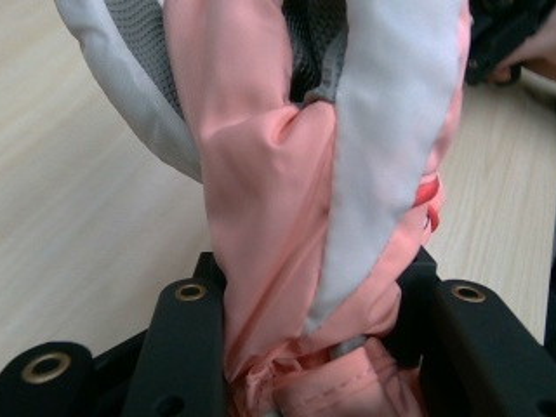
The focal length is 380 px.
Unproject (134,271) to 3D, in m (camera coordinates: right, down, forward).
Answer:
(-0.079, 0.035, 0.207)

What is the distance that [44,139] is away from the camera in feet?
0.74

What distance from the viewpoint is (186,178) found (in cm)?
23.9

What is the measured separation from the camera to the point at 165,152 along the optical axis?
0.09 metres

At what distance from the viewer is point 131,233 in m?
0.21

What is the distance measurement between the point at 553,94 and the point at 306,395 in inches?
17.89

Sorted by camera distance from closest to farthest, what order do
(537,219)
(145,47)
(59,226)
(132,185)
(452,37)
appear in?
(452,37), (145,47), (59,226), (132,185), (537,219)

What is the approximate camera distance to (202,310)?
71 millimetres

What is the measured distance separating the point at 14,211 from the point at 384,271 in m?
0.21

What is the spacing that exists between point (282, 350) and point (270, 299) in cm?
1.1

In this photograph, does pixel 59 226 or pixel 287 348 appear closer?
pixel 287 348

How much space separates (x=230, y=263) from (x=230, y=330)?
0.01m

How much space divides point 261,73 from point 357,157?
0.02 metres

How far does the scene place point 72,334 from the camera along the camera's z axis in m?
0.19

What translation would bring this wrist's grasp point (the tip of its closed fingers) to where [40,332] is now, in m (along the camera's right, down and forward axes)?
(-0.124, 0.053, 0.068)

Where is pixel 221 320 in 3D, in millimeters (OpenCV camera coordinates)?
(-10, 21, 70)

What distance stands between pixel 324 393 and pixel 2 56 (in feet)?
0.94

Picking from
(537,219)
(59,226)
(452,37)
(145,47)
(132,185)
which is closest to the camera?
(452,37)

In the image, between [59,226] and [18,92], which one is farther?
[18,92]

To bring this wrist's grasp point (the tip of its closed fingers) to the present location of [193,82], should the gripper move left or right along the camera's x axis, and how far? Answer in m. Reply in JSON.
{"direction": "left", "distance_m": 0.025}

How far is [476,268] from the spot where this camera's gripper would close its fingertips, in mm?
209

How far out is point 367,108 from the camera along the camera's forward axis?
0.06 meters

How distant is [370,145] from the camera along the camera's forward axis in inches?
2.55

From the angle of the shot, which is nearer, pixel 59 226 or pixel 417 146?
pixel 417 146

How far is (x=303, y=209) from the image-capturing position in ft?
0.22

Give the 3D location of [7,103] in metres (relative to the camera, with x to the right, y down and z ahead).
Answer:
(-0.167, -0.065, 0.229)

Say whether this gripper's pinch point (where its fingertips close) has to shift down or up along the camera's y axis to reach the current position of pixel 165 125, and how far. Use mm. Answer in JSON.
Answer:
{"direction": "up", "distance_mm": 26}
